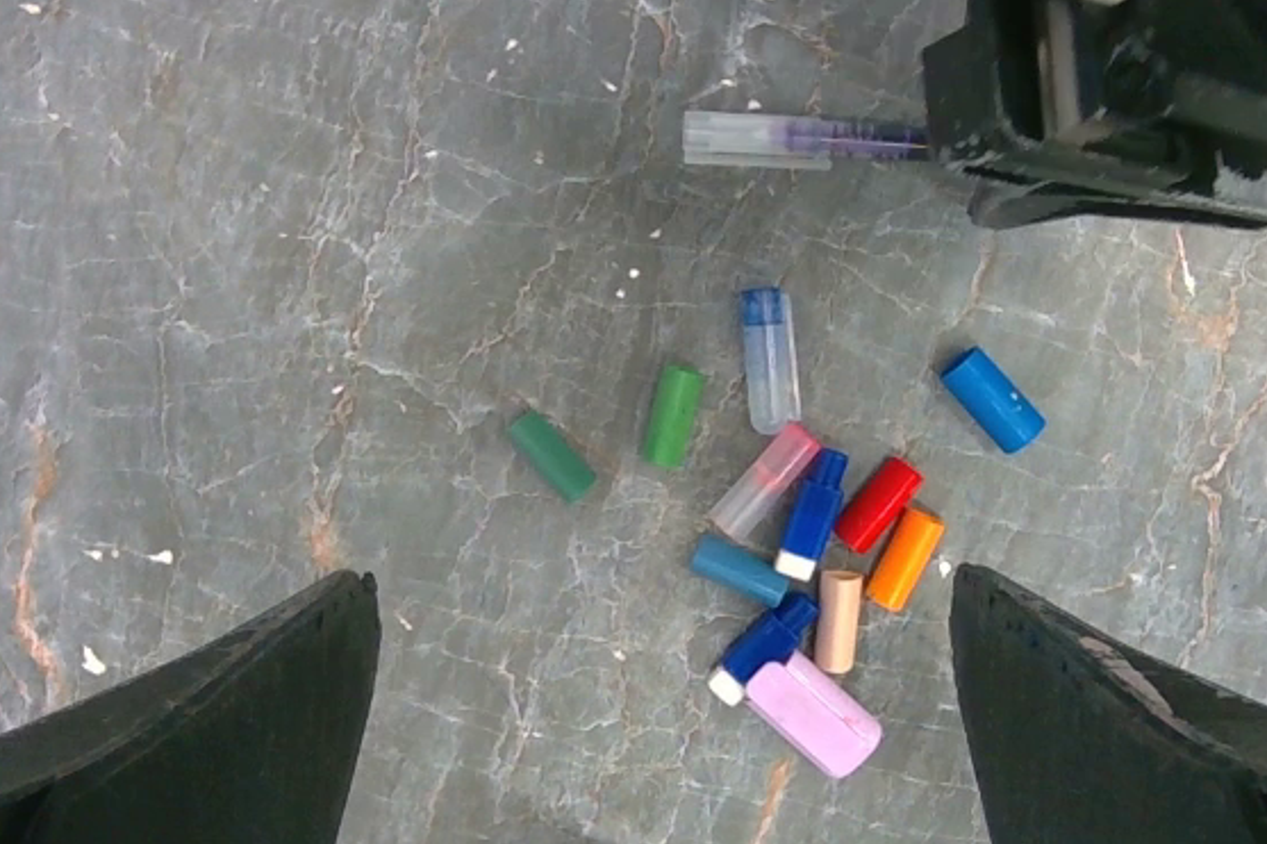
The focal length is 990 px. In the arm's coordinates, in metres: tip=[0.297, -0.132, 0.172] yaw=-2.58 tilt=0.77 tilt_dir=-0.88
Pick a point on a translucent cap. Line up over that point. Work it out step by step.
Translucent cap: at (788, 456)
Going straight down, the gripper lands at: (728, 465)
Offset right in the image ≈ 0.019 m
Offset up in the image ≈ 0.004 m
Image right, in the arm's axes = (cos(yaw), sin(yaw)) = (cos(-2.58), sin(-2.58)) = (-0.846, -0.533)
Image up, in the arm's axes = (-sin(yaw), cos(yaw)) = (0.533, -0.846)
Move = offset right × image right + offset up × image up = 0.019 × (-0.846, -0.533) + 0.004 × (0.533, -0.846) = (-0.014, -0.014) m
Target = tip + move = (0.297, -0.132) + (-0.014, -0.014) = (0.283, -0.146) m
Length of the move = √((-0.014)² + (-0.014)²) = 0.01980 m
Lined up before the move (within 0.02 m)? 0.01980 < 0.02, so yes
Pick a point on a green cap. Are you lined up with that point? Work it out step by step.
Green cap: at (540, 440)
Going straight down, the gripper lands at: (728, 465)
Offset right in the image ≈ -0.057 m
Offset up in the image ≈ 0.009 m
Image right, in the arm's axes = (cos(yaw), sin(yaw)) = (cos(-2.58), sin(-2.58)) = (-0.846, -0.533)
Image up, in the arm's axes = (-sin(yaw), cos(yaw)) = (0.533, -0.846)
Move = offset right × image right + offset up × image up = -0.057 × (-0.846, -0.533) + 0.009 × (0.533, -0.846) = (0.053, 0.023) m
Target = tip + move = (0.297, -0.132) + (0.053, 0.023) = (0.350, -0.109) m
Length of the move = √(0.053² + 0.023²) = 0.058 m
Lined up (within 0.02 m)? 0.058 ≥ 0.02, so no
